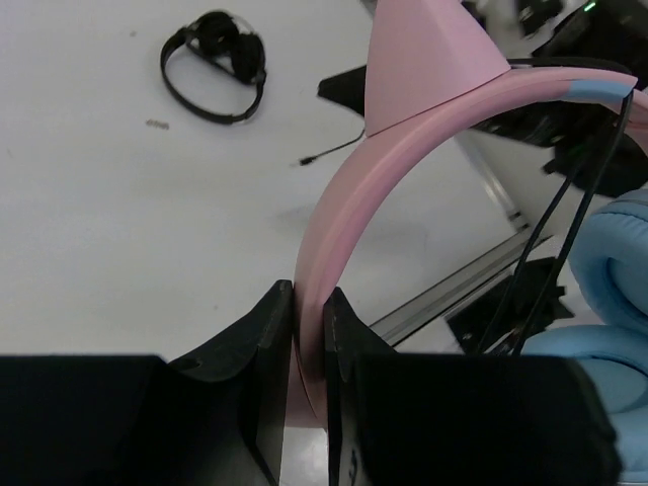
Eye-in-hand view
does the spot at pixel (599, 123) sit closer to the lens than the spot at pixel (188, 80) does
True or false? true
depth of the headband at (344, 193)
Measure in millimeters. 114 millimetres
Camera-to-spot at pixel (393, 338) range, in millimeters? 566 millimetres
Could you check which is nearer to the camera, the earcups at (608, 244) or the spot at pixel (335, 357)? the spot at pixel (335, 357)
What's the depth to the spot at pixel (257, 154), in millimeters? 598 millimetres
